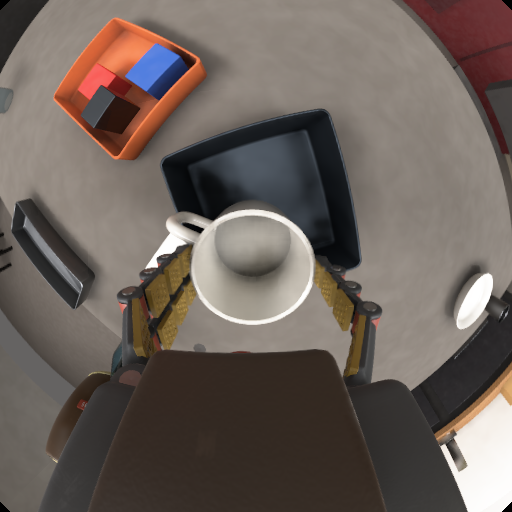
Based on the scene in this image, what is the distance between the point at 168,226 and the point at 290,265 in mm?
130

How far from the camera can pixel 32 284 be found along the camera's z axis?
1217 millimetres

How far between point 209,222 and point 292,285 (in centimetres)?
10.6

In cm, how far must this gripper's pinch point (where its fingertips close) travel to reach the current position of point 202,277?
4.7

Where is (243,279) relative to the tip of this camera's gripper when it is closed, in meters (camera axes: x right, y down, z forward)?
(-0.012, 0.014, 0.082)

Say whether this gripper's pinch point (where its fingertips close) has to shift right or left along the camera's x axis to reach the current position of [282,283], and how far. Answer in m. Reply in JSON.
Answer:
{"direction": "right", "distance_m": 0.030}

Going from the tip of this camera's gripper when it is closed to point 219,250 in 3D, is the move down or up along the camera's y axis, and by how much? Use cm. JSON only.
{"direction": "up", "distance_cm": 2.0}

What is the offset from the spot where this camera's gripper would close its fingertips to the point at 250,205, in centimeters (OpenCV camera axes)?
(-0.2, -5.6, 0.5)

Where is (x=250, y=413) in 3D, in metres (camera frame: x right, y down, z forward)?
(-0.001, 0.019, 0.021)

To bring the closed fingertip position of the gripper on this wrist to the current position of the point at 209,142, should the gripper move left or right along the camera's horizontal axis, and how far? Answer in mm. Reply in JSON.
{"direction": "left", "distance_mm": 44}

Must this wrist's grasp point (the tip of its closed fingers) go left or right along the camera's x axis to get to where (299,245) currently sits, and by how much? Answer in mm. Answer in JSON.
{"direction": "right", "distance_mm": 43}

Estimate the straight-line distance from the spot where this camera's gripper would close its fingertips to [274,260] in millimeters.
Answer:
88

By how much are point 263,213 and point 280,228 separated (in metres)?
0.09

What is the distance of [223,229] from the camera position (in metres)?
0.24

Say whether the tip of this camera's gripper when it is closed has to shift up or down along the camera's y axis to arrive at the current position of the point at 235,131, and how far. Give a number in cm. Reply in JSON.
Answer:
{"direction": "up", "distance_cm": 13.3}

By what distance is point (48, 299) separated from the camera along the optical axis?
4.156 ft

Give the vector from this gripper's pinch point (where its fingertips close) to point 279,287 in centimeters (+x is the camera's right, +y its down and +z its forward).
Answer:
(2.7, 1.8, 4.9)

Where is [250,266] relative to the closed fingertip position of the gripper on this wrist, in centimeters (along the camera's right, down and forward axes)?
(-0.4, -0.1, 8.6)

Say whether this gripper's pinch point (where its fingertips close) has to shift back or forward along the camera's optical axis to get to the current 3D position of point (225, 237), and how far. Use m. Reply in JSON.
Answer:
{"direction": "forward", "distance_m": 0.073}

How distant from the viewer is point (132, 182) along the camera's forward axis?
0.28 meters
